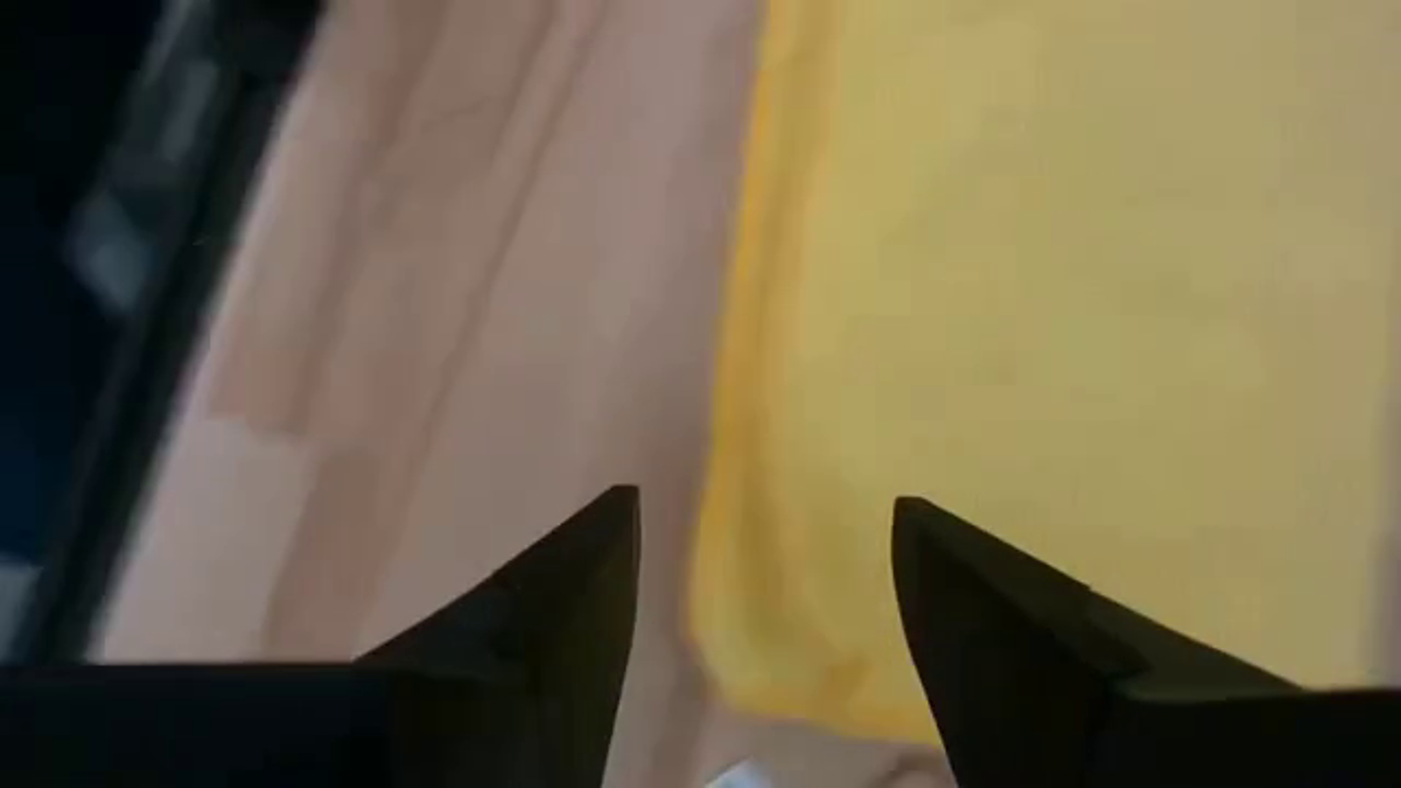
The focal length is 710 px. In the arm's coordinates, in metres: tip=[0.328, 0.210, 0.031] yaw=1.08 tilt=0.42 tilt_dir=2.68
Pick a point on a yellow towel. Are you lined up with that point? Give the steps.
Yellow towel: pixel (1058, 338)
Going straight down, the gripper lands at: (755, 494)
Offset right in the image ≈ 0.070 m
Offset up in the image ≈ 0.035 m
Image right, in the arm's axes = (cos(yaw), sin(yaw)) = (cos(1.08), sin(1.08)) = (0.471, 0.882)
Image up, in the arm's axes = (-sin(yaw), cos(yaw)) = (-0.882, 0.471)
Move = offset right * image right + offset up * image up = 0.070 * (0.471, 0.882) + 0.035 * (-0.882, 0.471) = (0.002, 0.078) m
New position = tip + move = (0.328, 0.210) + (0.002, 0.078) = (0.330, 0.288) m
Length of the move = sqrt(0.002^2 + 0.078^2) = 0.078 m
Lined up (within 0.02 m)? 0.078 >= 0.02, so no
